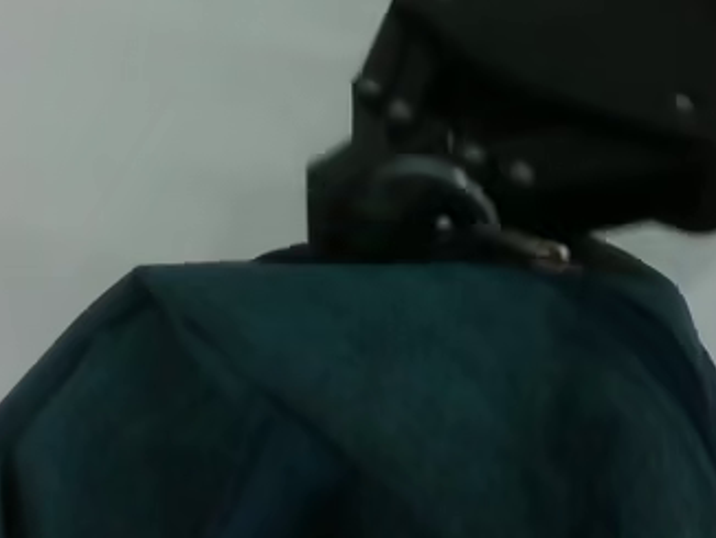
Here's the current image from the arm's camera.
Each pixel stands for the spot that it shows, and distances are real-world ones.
- est. distance the point at (5, 334) to the point at (31, 161): 8.3 cm.
- Euclidean distance the point at (99, 1) to the point at (475, 192): 33.2 cm.
- distance from camera to the point at (161, 192): 49.1 cm.
- the point at (475, 192) depth estimate: 27.8 cm.
- the point at (25, 51) depth (from camera): 53.7 cm.
- distance from the point at (64, 157) to the point at (161, 192): 4.1 cm.
- distance from camera to the point at (64, 157): 49.8 cm.
- farther from camera (the point at (5, 334) vs the point at (99, 1)): The point at (99, 1).
